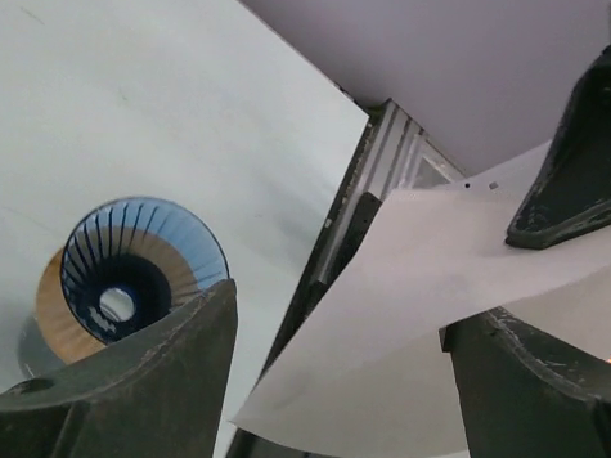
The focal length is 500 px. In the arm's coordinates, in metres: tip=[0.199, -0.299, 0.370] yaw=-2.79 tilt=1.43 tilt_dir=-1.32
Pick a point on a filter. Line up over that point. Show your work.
Filter: at (140, 256)
Spot straight below the gripper: (84, 429)
Offset right in the picture ≈ -0.015 m (as if seen from straight overhead; perspective puts the point's pixel right of the landing spot)
Offset up in the picture ≈ 0.092 m
Picture right, in the arm's axes = (cos(yaw), sin(yaw)) = (cos(-2.79), sin(-2.79)) = (-0.939, -0.344)
Picture up, in the arm's axes = (-sin(yaw), cos(yaw)) = (0.344, -0.939)
Move = offset right × picture right + offset up × picture up = -0.015 × (-0.939, -0.344) + 0.092 × (0.344, -0.939) = (0.046, -0.081) m
Goal = tip + move = (0.199, -0.299) + (0.046, -0.081) = (0.245, -0.380) m
Distance to move = √(0.046² + (-0.081)²) = 0.093 m
Lined up before moving (within 0.02 m)? 0.093 ≥ 0.02, so no
